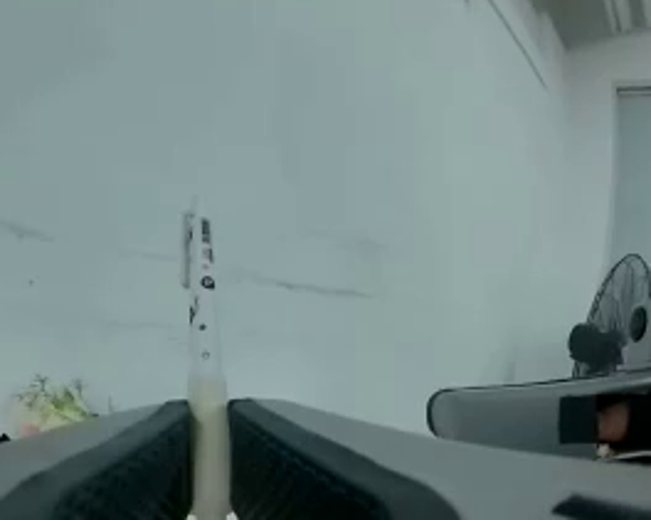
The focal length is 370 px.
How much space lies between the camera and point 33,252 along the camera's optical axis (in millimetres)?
374

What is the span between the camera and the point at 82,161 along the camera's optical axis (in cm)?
40.0

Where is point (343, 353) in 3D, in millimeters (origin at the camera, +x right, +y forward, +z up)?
(46, 864, -212)

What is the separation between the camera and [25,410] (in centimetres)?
35.6

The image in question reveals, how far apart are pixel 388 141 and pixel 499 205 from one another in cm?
74.0

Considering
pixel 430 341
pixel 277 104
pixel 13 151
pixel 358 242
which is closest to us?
pixel 13 151

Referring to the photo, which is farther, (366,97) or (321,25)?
(366,97)

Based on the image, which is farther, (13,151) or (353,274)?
(353,274)

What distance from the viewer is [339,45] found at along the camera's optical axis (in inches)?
27.72

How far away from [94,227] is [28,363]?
215mm

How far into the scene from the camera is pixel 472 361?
4.800 ft

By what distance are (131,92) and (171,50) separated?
0.307ft

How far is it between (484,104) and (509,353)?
1.174 m

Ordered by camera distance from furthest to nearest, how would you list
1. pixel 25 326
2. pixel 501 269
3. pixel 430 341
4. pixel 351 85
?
1. pixel 501 269
2. pixel 430 341
3. pixel 351 85
4. pixel 25 326

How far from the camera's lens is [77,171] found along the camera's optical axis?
39.8 centimetres

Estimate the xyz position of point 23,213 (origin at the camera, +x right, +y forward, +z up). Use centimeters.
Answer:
(-36.8, 35.6, 5.3)

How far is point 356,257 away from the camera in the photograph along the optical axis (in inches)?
32.74

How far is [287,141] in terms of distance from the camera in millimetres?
643

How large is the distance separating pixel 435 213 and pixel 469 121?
0.346 metres

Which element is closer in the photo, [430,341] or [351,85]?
[351,85]

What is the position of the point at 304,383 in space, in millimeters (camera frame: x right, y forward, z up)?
(-37, 789, -261)

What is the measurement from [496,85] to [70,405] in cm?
155.0

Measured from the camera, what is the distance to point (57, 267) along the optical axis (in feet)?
1.315
